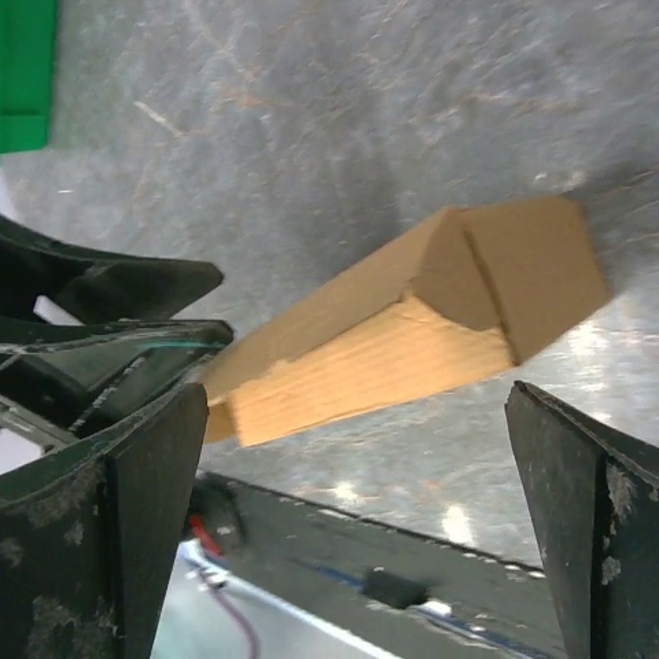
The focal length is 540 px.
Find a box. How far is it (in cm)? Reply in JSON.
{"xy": [455, 302], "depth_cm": 15.7}
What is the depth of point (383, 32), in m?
0.27
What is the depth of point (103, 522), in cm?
9.2
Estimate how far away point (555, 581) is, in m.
0.12
